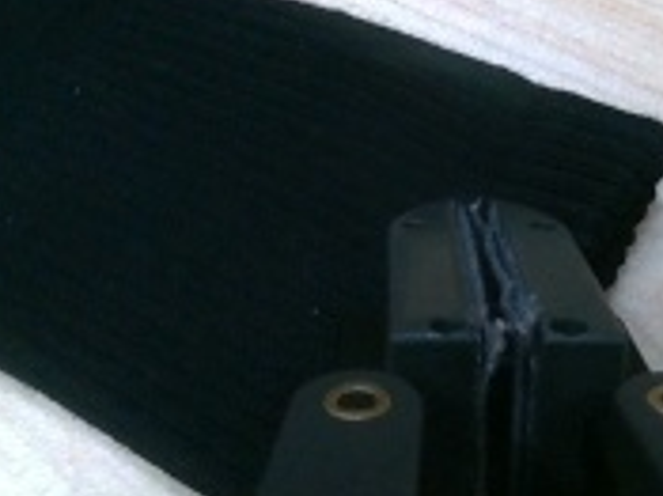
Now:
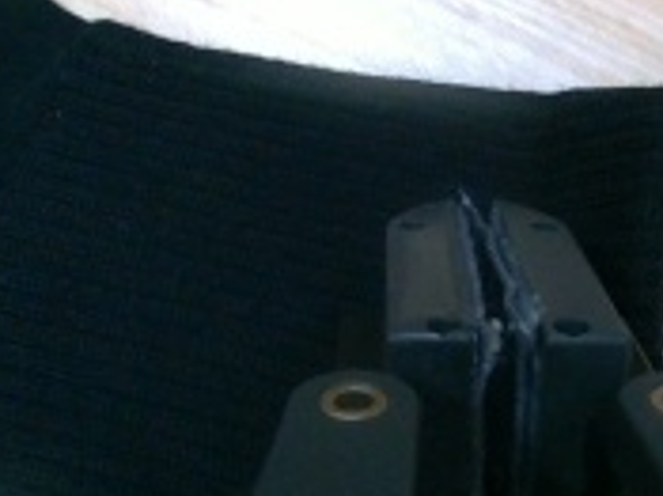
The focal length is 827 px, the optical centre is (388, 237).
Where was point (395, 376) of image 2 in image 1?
on the gripper
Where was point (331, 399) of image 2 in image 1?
on the gripper
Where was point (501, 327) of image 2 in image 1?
on the gripper
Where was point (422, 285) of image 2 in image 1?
on the gripper
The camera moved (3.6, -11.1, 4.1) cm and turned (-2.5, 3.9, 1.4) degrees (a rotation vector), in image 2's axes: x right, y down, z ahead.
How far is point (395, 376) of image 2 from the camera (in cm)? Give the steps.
In image 1: it moves with the camera, so can't triangulate
Depth ≈ 7.6 cm
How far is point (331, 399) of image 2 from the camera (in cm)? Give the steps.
In image 1: it moves with the camera, so can't triangulate
Depth ≈ 7.1 cm
